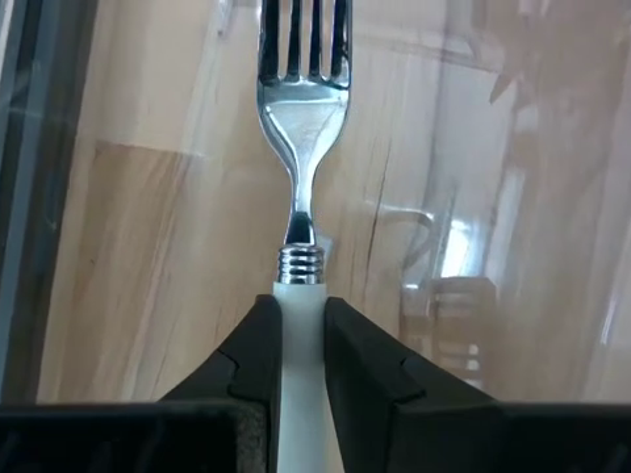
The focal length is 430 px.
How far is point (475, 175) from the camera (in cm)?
13.4
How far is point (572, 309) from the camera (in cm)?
13.0
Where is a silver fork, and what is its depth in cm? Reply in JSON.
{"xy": [301, 99], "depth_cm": 10.1}
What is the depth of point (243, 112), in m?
0.145
